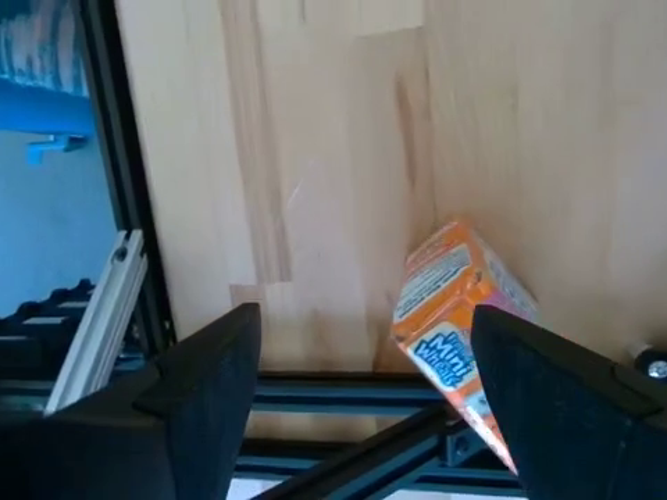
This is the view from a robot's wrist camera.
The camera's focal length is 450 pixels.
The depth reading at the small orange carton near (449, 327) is 15.5 cm.
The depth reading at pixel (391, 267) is 28.1 cm.
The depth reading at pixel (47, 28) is 48.1 cm.
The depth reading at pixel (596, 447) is 6.6 cm.
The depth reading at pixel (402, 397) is 28.4 cm.
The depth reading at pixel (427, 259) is 20.6 cm.
